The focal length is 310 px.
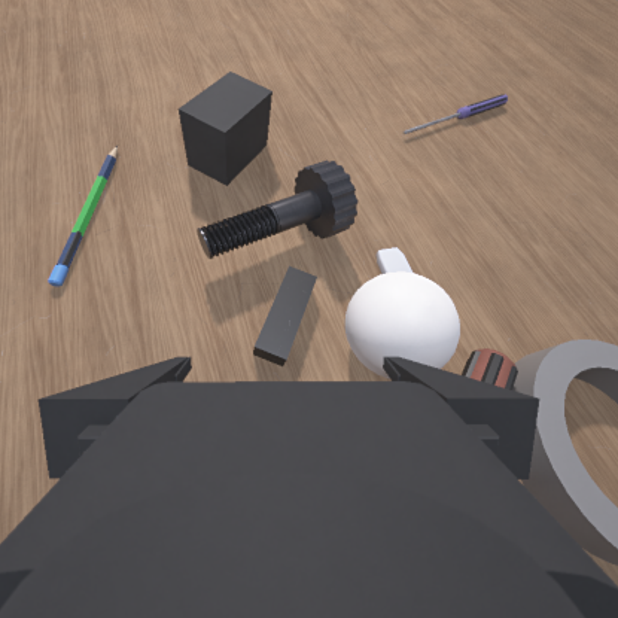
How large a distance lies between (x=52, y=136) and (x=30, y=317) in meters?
0.150

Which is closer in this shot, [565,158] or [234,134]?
[234,134]

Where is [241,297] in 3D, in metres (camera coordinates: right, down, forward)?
(-0.043, -0.008, 0.189)

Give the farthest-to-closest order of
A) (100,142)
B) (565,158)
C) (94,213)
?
(565,158), (100,142), (94,213)

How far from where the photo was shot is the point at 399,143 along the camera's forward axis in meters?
0.283

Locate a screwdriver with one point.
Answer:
(468, 110)

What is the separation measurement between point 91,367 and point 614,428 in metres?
0.301

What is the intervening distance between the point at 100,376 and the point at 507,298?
0.860 feet

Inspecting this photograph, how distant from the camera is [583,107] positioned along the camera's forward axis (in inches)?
14.89

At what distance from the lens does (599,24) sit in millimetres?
519

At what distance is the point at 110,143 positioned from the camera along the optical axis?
215mm

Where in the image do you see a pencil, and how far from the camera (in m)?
(82, 222), 0.178 m

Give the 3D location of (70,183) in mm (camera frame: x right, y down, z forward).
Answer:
(-167, -87, 194)

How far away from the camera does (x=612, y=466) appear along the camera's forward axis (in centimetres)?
19.7

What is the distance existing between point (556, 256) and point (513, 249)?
0.120 feet

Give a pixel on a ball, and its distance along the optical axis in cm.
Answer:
[402,322], 14.3 cm

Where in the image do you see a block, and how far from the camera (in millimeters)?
(285, 316), 172 millimeters

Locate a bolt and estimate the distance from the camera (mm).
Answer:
(317, 203), 190 mm

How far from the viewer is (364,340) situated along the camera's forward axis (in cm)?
15.4

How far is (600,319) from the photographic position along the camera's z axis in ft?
0.793

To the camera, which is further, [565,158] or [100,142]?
[565,158]

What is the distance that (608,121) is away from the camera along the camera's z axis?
37.5 cm
